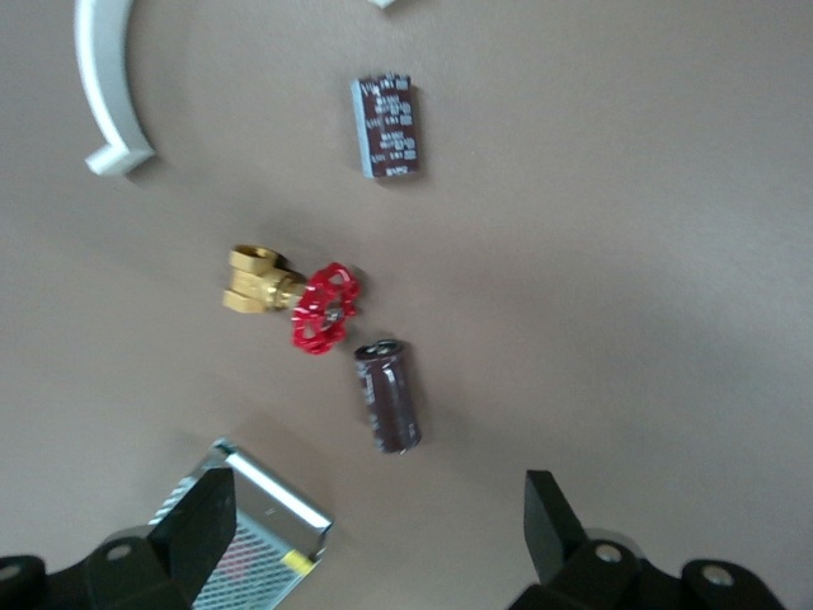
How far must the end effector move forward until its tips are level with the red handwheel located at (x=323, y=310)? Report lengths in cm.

I'd say 9.3 centimeters.

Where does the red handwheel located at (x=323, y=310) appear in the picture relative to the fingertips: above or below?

The red handwheel located at (x=323, y=310) appears above the fingertips in the picture.

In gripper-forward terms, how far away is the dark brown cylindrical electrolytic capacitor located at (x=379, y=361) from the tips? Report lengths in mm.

Around 114 millimeters to go.

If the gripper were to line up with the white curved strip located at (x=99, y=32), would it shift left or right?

Confirmed: left.

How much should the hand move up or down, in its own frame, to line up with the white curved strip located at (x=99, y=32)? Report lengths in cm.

In the gripper's own frame, the vertical correction needed to align with the white curved strip located at (x=99, y=32) is 19.5 centimeters up.

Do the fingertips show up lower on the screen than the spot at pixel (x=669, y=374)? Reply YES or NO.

YES.

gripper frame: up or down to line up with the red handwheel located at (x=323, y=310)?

In the gripper's frame, the vertical direction toward the red handwheel located at (x=323, y=310) is up.

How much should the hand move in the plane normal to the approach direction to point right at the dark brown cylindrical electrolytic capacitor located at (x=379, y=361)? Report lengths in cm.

Go 0.7 centimeters to the left and 2.4 centimeters up.

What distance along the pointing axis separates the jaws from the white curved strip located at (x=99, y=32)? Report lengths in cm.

10.1 centimeters or so.

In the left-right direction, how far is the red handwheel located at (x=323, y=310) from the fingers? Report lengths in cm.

3.4 centimeters to the left.

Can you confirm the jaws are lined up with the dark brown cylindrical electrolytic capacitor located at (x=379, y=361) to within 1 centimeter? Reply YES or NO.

NO

